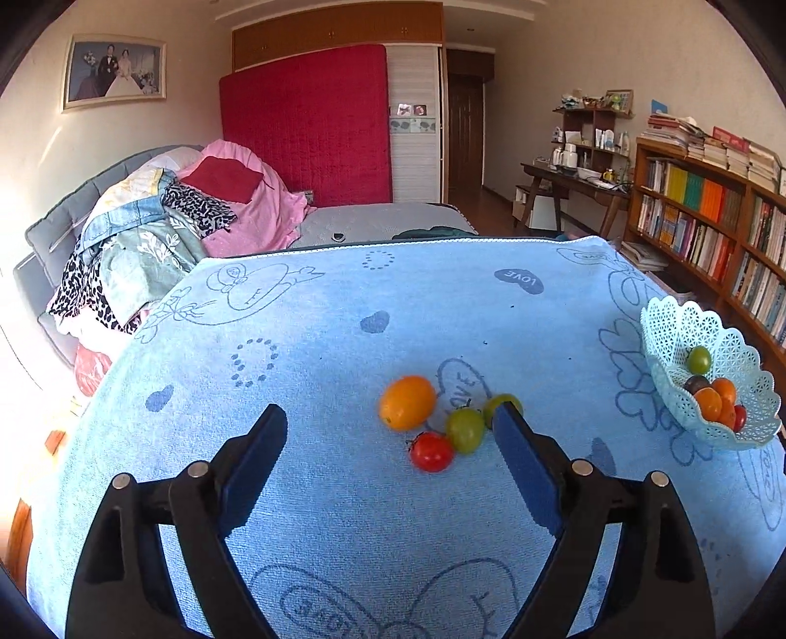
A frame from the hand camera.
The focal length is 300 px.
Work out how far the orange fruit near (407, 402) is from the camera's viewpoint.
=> It's 7.9in away.
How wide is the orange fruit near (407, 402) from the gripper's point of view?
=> Somewhere near 1.4in.
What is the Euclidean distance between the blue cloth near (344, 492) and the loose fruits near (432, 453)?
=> approx 2.4in
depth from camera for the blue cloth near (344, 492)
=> That's 6.7in.
